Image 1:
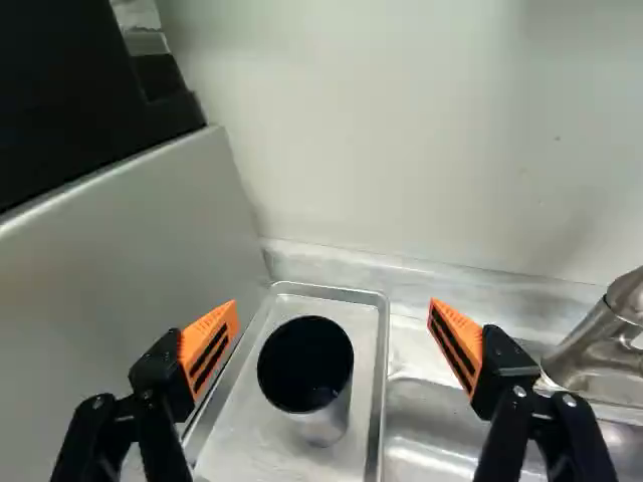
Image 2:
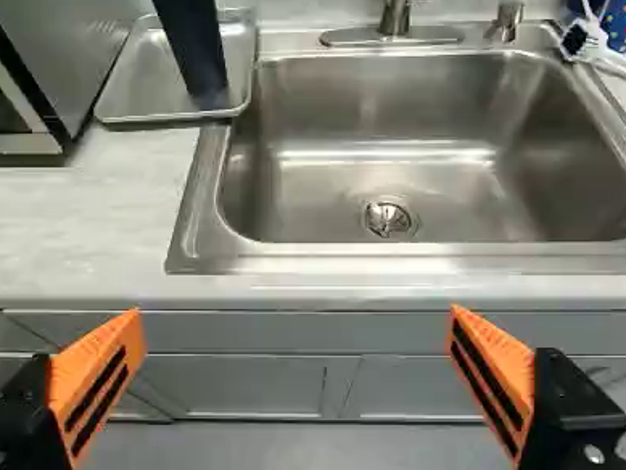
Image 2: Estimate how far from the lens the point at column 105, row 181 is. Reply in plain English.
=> The distance between the lens and the point at column 105, row 181 is 50.8cm.
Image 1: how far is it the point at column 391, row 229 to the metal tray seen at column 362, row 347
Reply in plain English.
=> The straight-line distance between the point at column 391, row 229 and the metal tray seen at column 362, row 347 is 20.1cm.
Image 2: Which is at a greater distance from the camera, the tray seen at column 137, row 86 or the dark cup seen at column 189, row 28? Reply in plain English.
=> Of the tray seen at column 137, row 86 and the dark cup seen at column 189, row 28, the camera is farther from the tray.
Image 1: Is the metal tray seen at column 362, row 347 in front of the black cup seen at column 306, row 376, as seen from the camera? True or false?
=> false
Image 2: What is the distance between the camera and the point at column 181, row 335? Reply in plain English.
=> The depth at the point at column 181, row 335 is 48.6cm.
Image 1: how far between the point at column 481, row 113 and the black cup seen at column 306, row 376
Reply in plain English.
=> The distance of the point at column 481, row 113 from the black cup seen at column 306, row 376 is about 37.4cm.
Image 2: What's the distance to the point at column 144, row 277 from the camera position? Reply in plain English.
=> The point at column 144, row 277 lies at roughly 42.7cm from the camera.
